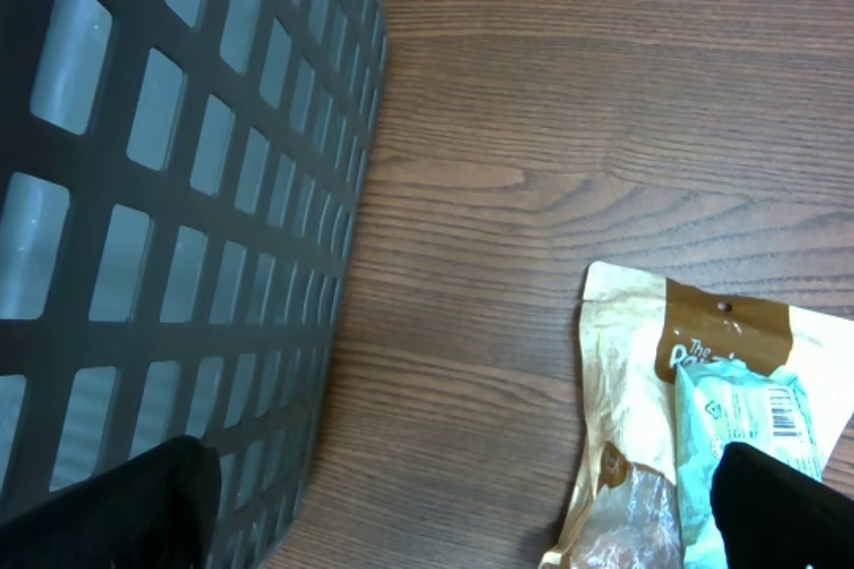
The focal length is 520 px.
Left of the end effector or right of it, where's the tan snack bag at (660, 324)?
right
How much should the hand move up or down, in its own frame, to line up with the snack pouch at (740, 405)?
down by 0.088 m
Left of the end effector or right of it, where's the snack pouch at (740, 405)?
right
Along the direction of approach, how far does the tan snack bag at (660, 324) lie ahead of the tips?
0.165 m
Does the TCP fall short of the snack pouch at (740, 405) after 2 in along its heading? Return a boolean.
true
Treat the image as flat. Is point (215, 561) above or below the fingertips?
below
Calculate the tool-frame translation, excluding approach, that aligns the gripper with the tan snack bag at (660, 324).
right by 0.109 m / down by 0.066 m
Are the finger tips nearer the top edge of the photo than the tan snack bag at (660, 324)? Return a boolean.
false
